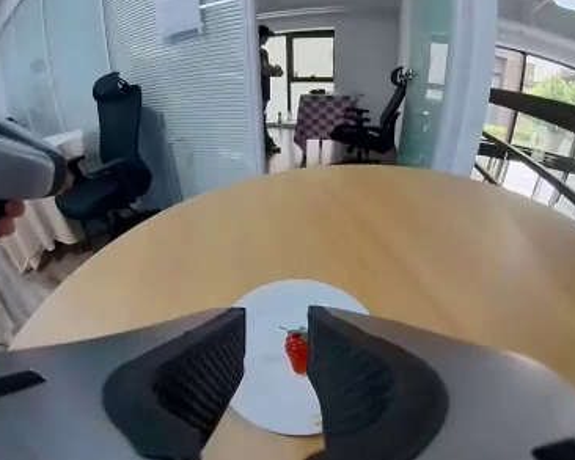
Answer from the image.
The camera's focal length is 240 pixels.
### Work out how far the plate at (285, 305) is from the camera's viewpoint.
244 mm

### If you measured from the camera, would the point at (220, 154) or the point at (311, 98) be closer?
the point at (220, 154)

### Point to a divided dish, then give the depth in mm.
divided dish not visible

